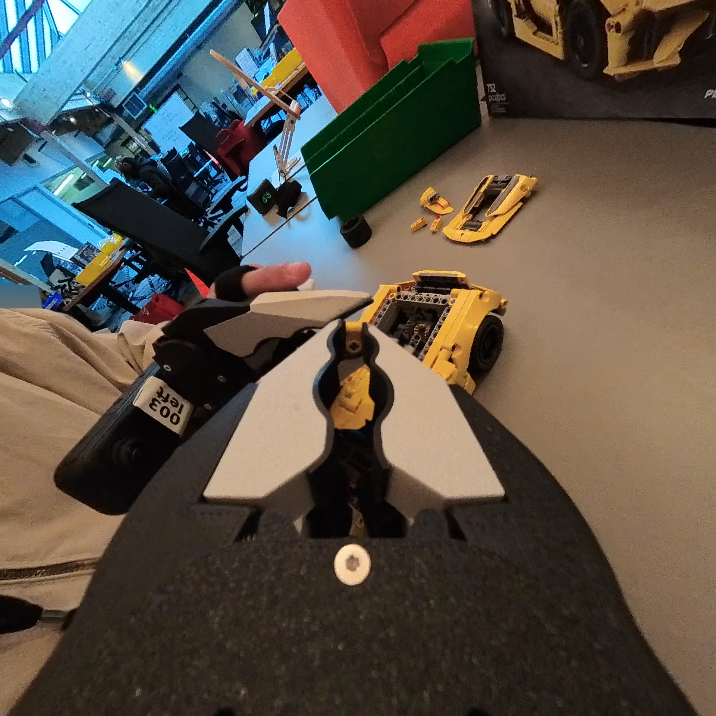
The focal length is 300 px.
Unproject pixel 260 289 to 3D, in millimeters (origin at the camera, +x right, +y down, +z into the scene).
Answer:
(-63, -44, 195)

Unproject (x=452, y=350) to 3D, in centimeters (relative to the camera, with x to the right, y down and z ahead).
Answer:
(6.9, -0.5, 21.8)

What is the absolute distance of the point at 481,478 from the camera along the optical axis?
0.221 ft

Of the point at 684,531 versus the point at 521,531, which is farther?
the point at 684,531

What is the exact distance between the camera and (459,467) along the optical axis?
0.229ft

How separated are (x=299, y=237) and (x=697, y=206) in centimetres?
57.3

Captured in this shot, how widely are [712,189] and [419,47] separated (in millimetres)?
545

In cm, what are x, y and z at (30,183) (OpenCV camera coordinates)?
(-533.6, -284.6, 489.3)

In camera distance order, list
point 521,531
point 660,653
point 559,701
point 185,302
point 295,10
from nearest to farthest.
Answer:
point 559,701
point 521,531
point 660,653
point 295,10
point 185,302

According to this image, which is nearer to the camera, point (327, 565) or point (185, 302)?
point (327, 565)

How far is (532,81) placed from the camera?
371mm

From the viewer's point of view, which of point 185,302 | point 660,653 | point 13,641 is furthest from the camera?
point 185,302

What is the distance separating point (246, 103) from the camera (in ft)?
15.033

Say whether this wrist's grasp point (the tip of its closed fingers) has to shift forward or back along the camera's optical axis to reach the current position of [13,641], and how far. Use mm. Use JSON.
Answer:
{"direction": "forward", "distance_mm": 45}

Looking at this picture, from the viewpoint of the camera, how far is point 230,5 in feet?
14.743

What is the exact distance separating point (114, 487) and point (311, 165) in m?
0.665

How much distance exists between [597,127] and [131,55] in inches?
283.77

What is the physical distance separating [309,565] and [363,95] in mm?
742

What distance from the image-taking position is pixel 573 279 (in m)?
0.250

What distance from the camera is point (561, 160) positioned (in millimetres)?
334

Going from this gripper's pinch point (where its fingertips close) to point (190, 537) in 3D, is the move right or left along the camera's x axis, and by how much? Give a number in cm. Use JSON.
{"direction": "left", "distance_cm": 3.1}

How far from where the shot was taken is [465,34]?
0.560 m

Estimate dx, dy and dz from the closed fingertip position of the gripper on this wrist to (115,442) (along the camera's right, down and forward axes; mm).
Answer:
(-130, 60, 9)

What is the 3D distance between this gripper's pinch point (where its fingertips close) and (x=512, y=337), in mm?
163

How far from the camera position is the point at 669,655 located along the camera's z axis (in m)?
0.130

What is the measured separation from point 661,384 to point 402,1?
2.352 feet

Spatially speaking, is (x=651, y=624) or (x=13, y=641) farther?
(x=13, y=641)
